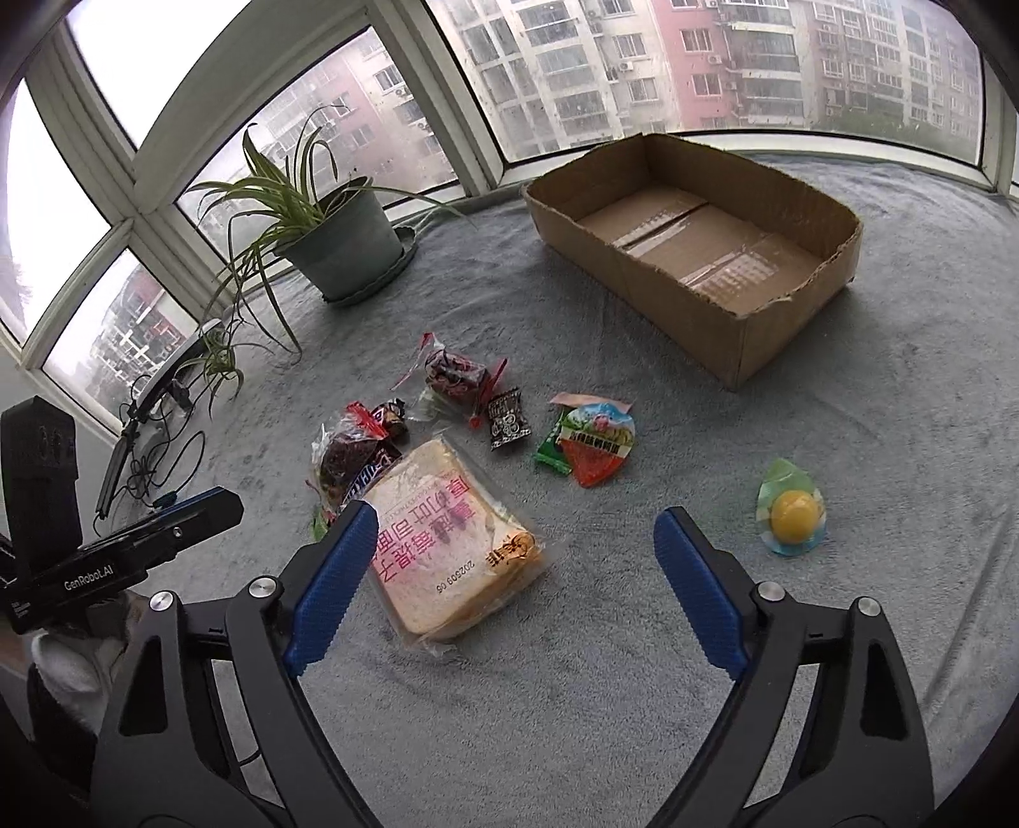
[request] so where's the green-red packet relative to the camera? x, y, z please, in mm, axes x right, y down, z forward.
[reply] [44, 21, 216]
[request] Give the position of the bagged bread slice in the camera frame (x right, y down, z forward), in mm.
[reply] [-34, 68, 192]
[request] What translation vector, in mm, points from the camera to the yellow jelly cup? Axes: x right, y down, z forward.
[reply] [136, 55, 150]
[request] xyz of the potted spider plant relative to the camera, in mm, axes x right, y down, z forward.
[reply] [-194, -180, 384]
